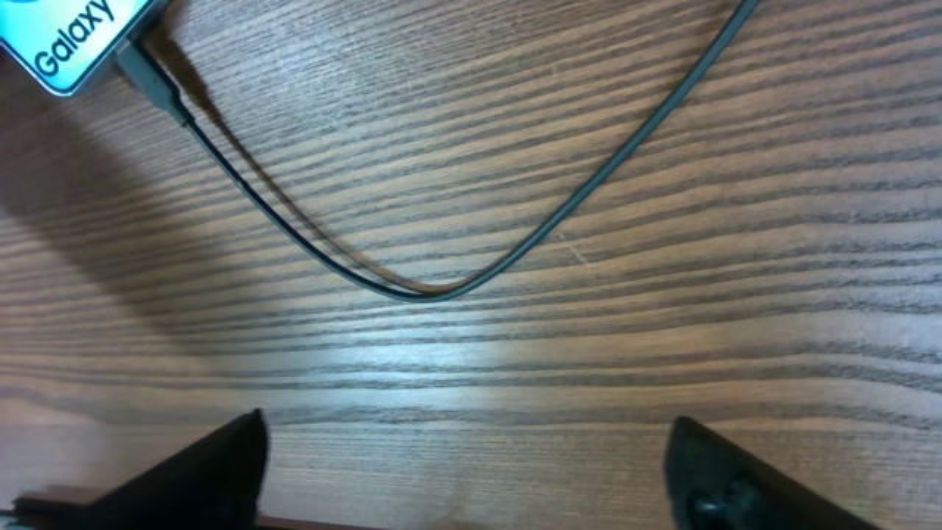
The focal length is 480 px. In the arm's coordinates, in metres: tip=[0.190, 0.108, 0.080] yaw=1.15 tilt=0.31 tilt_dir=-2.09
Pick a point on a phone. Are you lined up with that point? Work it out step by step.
Phone: pixel (61, 34)
Going straight down, the gripper lands at: (544, 265)
Offset right in the picture ≈ -0.197 m
Offset up in the picture ≈ 0.080 m
Picture right, in the arm's axes = (cos(yaw), sin(yaw)) = (cos(1.15), sin(1.15)) = (0.408, 0.913)
Picture up, in the arm's axes = (-sin(yaw), cos(yaw)) = (-0.913, 0.408)
Move = offset right × picture right + offset up × picture up = -0.197 × (0.408, 0.913) + 0.080 × (-0.913, 0.408) = (-0.153, -0.147) m
New position = tip + move = (0.190, 0.108) + (-0.153, -0.147) = (0.037, -0.039) m
Length of the move = √((-0.153)² + (-0.147)²) = 0.212 m
Lined up (within 0.02 m)? 0.212 ≥ 0.02, so no
